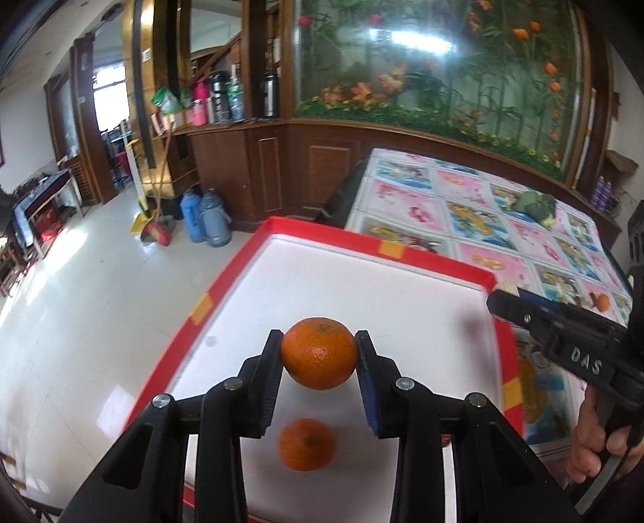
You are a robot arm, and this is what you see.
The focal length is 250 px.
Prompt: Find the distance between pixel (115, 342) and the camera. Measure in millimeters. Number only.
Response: 954

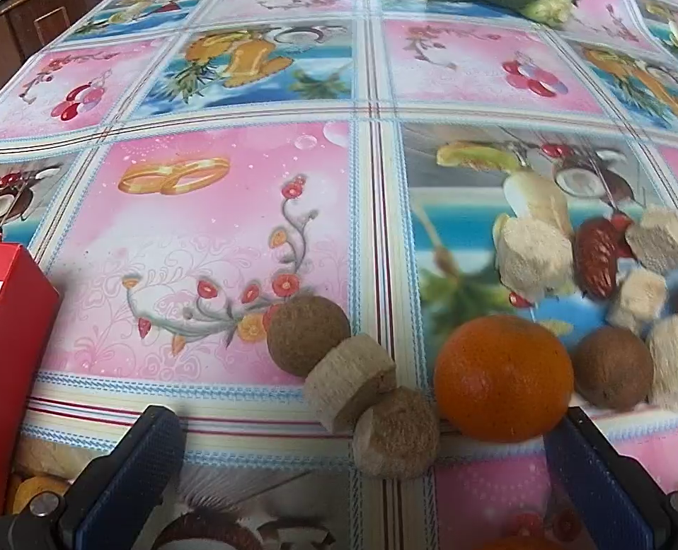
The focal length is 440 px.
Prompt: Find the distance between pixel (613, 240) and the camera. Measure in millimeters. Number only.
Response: 130

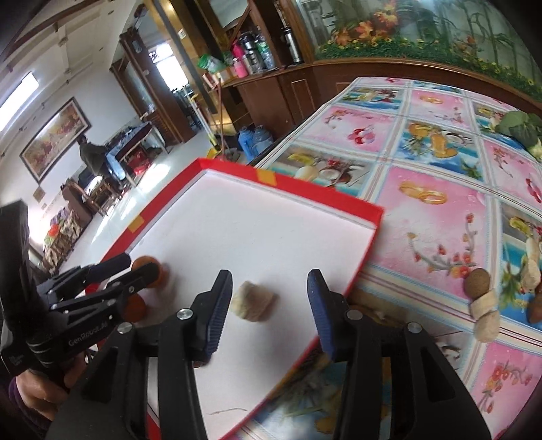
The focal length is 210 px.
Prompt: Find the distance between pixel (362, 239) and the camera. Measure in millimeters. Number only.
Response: 157

